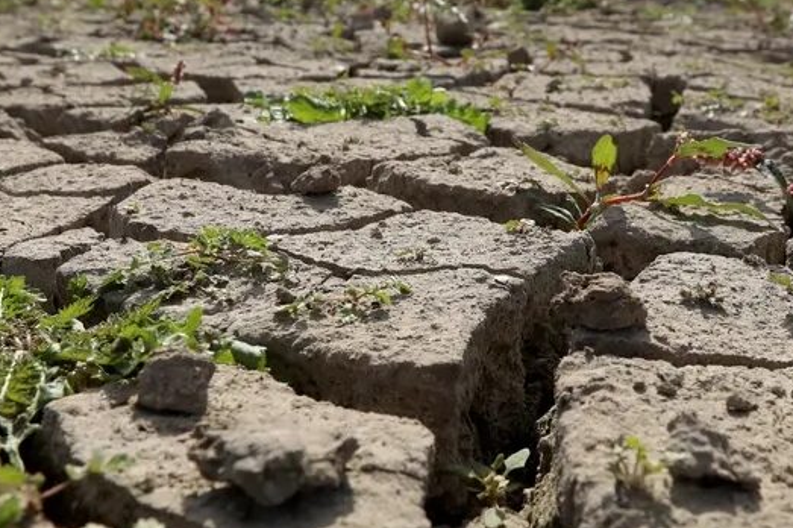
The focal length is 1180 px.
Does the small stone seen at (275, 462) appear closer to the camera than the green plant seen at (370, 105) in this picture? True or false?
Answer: true
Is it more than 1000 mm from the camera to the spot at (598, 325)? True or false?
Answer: false
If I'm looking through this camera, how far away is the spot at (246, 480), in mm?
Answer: The depth is 533 mm.
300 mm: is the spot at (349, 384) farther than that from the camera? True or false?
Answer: true
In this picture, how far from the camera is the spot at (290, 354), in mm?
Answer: 672 mm.
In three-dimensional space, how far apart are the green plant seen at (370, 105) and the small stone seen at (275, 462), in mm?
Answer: Somewhere around 647 mm.
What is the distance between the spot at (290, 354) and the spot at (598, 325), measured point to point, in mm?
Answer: Roughly 182 mm in a straight line.
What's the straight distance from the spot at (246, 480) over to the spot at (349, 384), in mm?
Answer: Somewhere around 136 mm.
